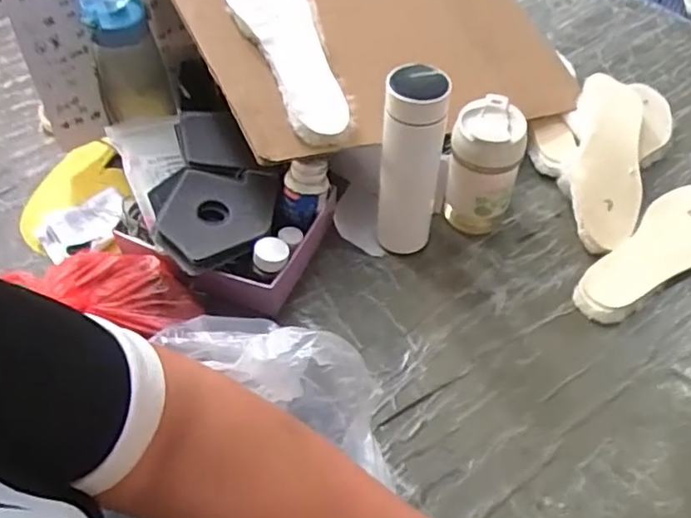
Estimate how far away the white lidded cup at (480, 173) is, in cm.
74.4
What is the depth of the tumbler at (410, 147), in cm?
69.7
